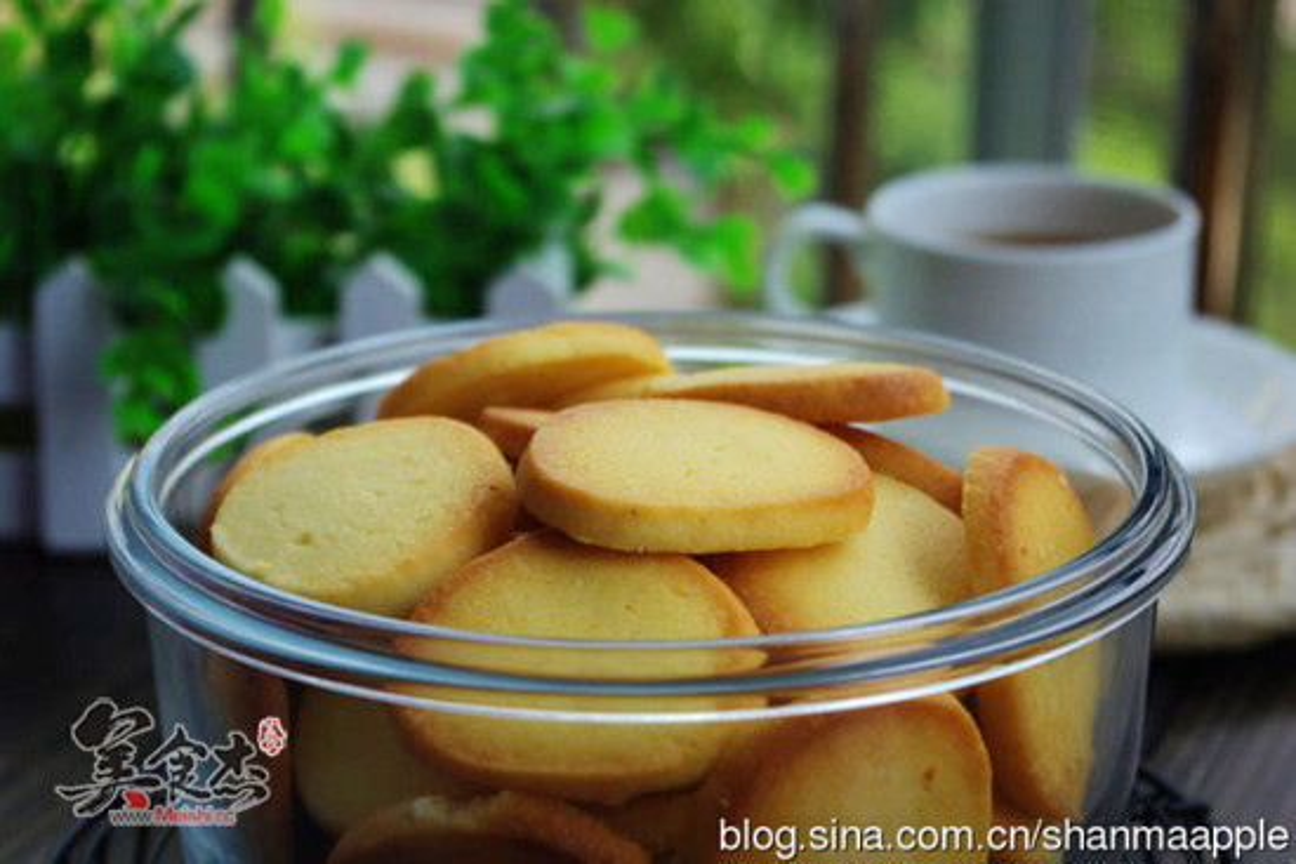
How long does the clear glass bowl rim at pixel <870, 643> measure from end to end? 155mm
Would you mind estimating how wide the golden brown cookie at pixel <583, 613> is? 52mm
Looking at the cup handle at pixel <795, 241>, how wide is it? 24mm
For the cup handle at pixel <795, 241> and the clear glass bowl rim at pixel <870, 643>, whose distance to the camera is larger? the cup handle
Give me the range from the camera to the golden brown cookie at pixel <583, 613>. 372mm
The white ceramic cup at pixel <1023, 269> — real length? 97mm
